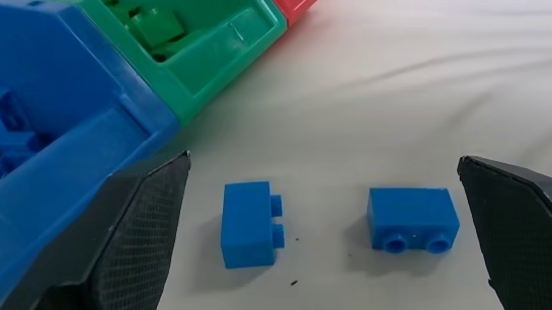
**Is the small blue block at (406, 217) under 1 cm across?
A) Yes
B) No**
B

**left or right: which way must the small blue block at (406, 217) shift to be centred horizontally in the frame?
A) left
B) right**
A

